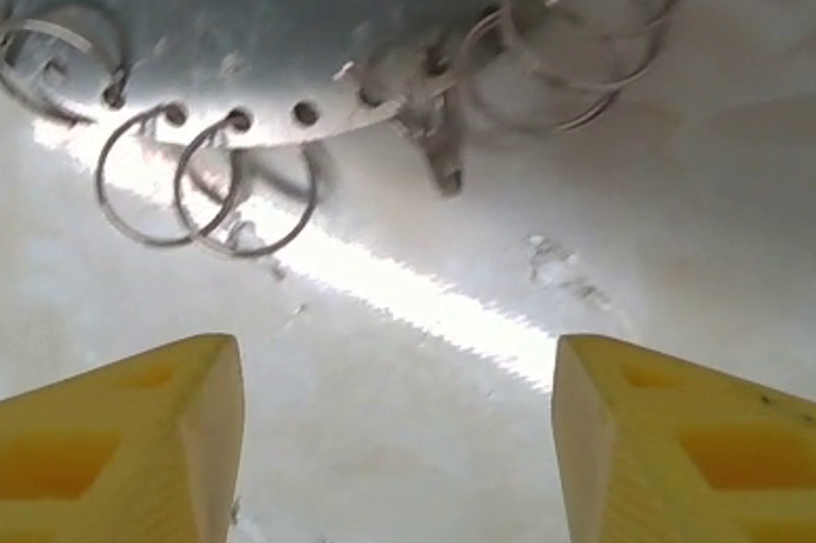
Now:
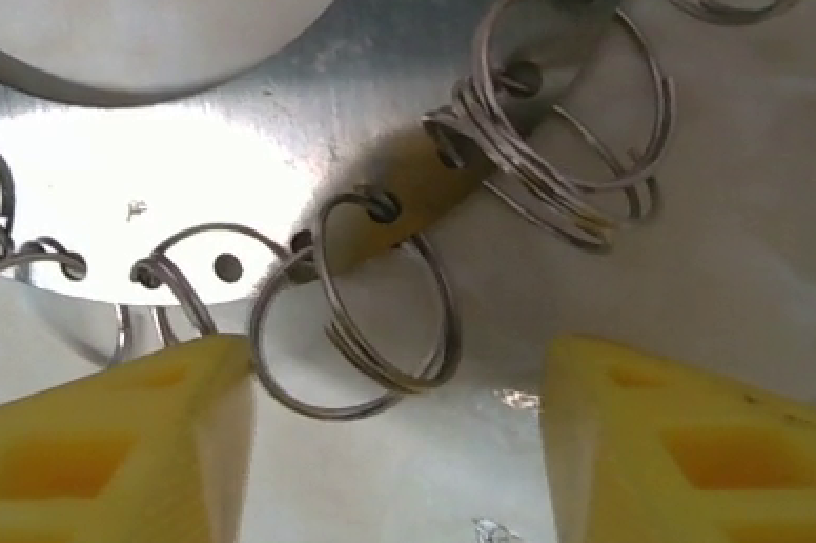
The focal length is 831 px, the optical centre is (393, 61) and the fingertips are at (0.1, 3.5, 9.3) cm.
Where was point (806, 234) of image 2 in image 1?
out of view
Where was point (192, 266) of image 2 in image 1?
[275, 114]
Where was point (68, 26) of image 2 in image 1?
out of view
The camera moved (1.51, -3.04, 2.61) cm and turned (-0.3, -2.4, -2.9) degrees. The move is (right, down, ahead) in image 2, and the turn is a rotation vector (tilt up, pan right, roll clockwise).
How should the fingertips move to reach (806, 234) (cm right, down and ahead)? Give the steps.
Match in image 1: out of view, so can't triangulate
Depth ≈ 9.0 cm
Right of the camera = (x − centre x) × depth / focal length = (806 − 393) × 9.0 / 831 = 4.5 cm
Down from the camera = (y − centre y) × depth / focal length = (234 − 61) × 9.0 / 831 = 1.9 cm
Offset = (right, down, depth) − fingertips = (4.5, 1.9, 9.0) − (0.1, 3.5, 9.3) = (4.4, -1.6, -0.3) cm
Would closing now pinch that exact spot? maybe
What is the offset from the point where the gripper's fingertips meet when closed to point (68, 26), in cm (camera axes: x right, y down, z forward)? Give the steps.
Match in image 1: out of view, so can't triangulate
Depth ≈ 11.0 cm
Right of the camera = (x − centre x) × depth / focal length = (68 − 393) × 11.0 / 831 = -4.3 cm
Down from the camera = (y − centre y) × depth / focal length = (26 − 61) × 11.0 / 831 = -0.5 cm
Offset = (right, down, depth) − fingertips = (-4.3, -0.5, 11.0) − (0.1, 3.5, 9.3) = (-4.4, -4.0, 1.7) cm
Would closing now pinch that exact spot? no
